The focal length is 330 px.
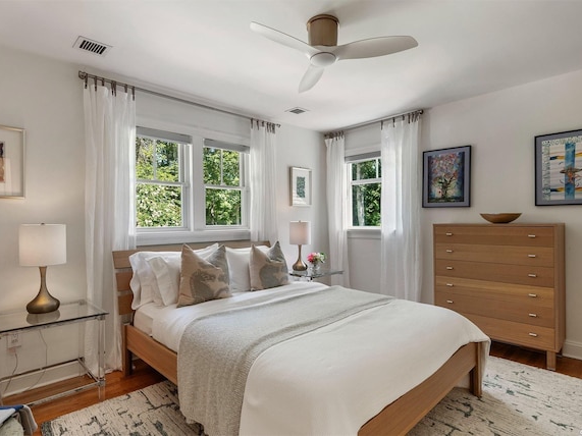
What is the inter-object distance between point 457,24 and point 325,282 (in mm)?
3614

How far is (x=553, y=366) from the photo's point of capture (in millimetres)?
2764

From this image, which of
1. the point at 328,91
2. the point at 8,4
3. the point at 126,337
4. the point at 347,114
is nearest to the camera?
the point at 8,4

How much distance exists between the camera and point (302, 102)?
3715mm

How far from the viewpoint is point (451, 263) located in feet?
11.0

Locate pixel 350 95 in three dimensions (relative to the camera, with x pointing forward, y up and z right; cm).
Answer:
(351, 132, 63)

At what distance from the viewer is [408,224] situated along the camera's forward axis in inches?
157

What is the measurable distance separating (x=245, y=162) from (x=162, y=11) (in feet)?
7.14

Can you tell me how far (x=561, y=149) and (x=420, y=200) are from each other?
1389 mm

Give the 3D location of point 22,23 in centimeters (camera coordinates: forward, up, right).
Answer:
(218, 129, -178)

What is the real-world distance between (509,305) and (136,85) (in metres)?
4.02

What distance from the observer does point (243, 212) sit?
13.5ft

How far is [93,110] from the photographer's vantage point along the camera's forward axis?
2.81m

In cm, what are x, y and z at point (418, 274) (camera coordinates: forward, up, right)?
(391, -67, 152)

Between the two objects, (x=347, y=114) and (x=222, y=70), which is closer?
(x=222, y=70)

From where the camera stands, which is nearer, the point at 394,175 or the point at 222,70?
the point at 222,70

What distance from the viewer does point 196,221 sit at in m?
3.59

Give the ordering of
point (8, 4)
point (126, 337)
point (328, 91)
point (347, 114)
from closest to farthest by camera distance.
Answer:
point (8, 4) < point (126, 337) < point (328, 91) < point (347, 114)

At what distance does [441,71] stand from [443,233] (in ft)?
5.12

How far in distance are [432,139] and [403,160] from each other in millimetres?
409

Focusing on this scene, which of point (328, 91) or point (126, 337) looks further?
point (328, 91)

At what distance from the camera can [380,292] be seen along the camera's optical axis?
4342mm

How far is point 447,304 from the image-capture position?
336cm
